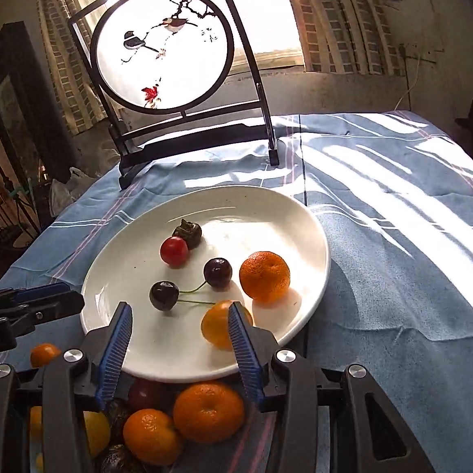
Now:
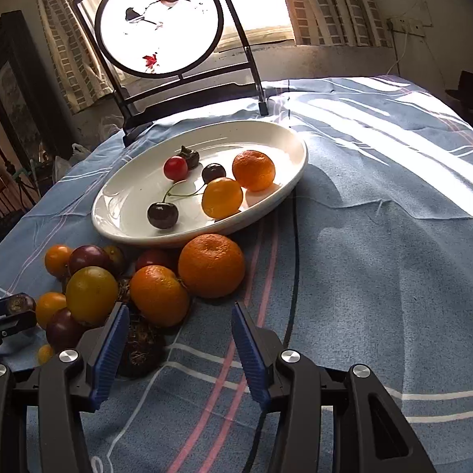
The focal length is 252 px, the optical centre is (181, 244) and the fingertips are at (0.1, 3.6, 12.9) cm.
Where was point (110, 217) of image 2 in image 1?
[99, 316]
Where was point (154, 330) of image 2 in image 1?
[149, 469]
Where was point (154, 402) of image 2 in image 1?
out of view
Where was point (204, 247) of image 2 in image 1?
[202, 405]
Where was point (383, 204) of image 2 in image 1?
[403, 333]
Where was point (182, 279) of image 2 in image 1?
[177, 428]
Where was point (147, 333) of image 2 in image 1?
[142, 472]
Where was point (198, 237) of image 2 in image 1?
[196, 386]
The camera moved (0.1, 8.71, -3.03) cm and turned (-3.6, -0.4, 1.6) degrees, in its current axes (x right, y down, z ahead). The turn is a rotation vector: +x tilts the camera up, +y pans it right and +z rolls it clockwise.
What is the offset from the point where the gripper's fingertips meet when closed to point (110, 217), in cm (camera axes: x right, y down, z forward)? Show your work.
Same point in image 1: (99, 316)
Lens distortion: small
With the camera's turn undone = (99, 316) rotated by (3.6, 0.4, -1.6) degrees = (104, 301)
Parallax in y = 301 − 217 = 84 px
Pixels from centre = 301 − 244 = 57 px
Depth = (focal length × move down − pixels from centre × move ahead) / parallax = (252 × 8.71 − 57 × (-3.03)) / 84 = (2194.92 − (-172.71)) / 84 = 2367.63 / 84 = 28.2 cm
Right of the camera ≈ -8.2 cm
Down from the camera ≈ -3.2 cm
From the fingertips = (right, down, depth) − fingertips = (-8.2, -3.2, 28.2) − (0.1, 3.6, 12.9) = (-8.3, -6.8, 15.3) cm
Between the fingers? no
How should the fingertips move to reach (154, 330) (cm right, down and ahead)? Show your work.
Same point in image 1: (149, 469)
Lens distortion: too large to triangulate
Depth by eye ≈ 15.9 cm
Right of the camera ≈ -1.8 cm
Down from the camera ≈ 5.7 cm
From the fingertips = (right, down, depth) − fingertips = (-1.8, 5.7, 15.9) − (0.1, 3.6, 12.9) = (-1.9, 2.1, 3.0) cm
Between the fingers? no
